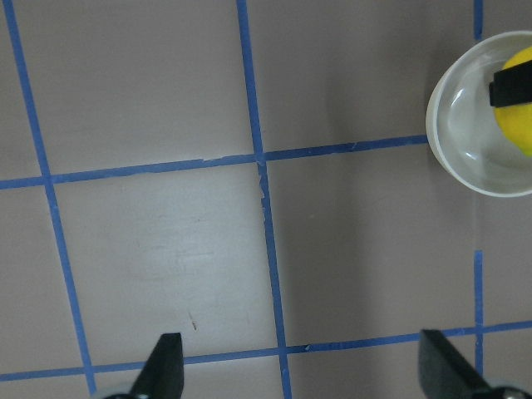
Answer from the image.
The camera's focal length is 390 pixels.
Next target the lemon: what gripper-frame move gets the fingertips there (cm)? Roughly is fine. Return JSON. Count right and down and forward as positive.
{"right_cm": 21, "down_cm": -11, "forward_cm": 20}
